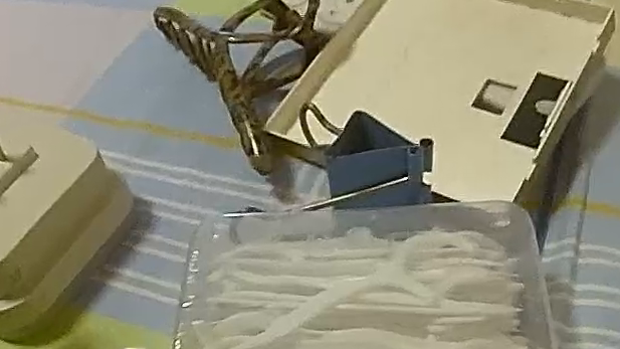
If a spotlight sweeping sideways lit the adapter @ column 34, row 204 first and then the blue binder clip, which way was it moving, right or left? Right.
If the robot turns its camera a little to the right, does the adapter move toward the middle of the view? No.
